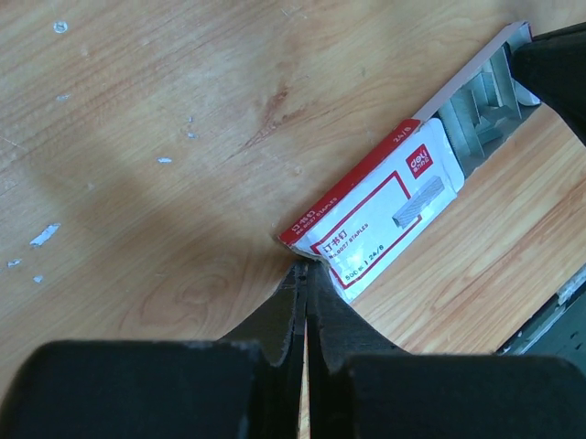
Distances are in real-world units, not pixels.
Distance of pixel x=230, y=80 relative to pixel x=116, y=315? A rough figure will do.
0.08 m
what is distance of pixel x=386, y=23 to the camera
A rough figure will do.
0.14 m
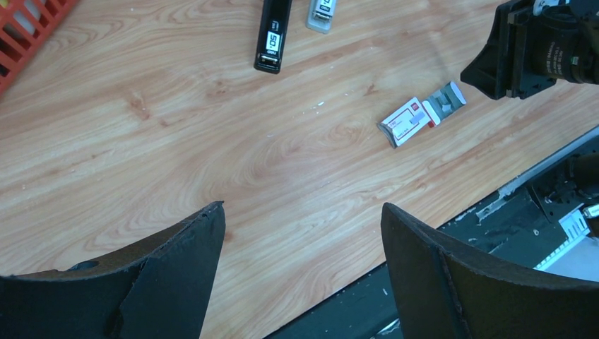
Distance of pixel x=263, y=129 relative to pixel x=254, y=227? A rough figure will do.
0.11 m
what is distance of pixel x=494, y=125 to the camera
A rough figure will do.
0.45 m
